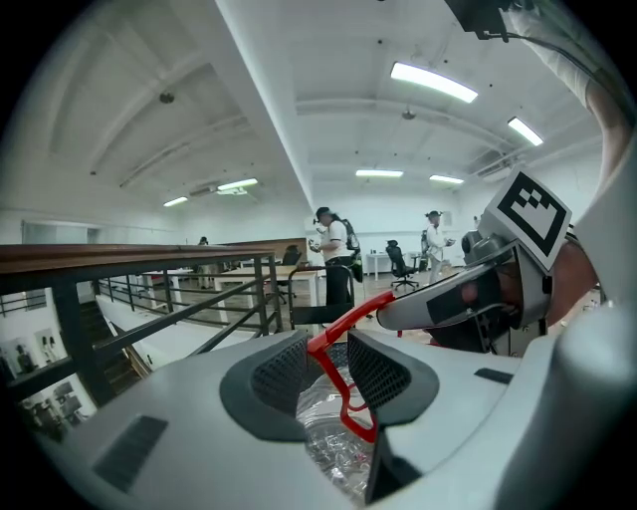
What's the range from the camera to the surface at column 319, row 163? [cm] 360.7 cm.
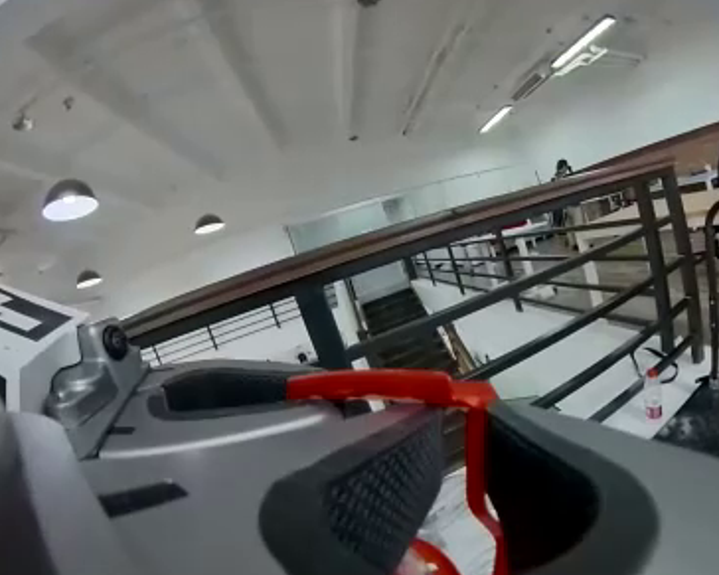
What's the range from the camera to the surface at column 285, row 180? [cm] 614.4 cm.
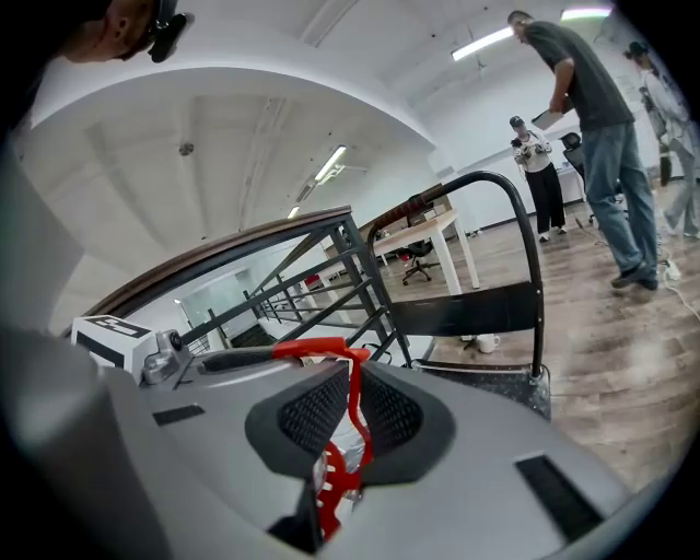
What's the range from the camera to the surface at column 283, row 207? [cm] 525.9 cm.
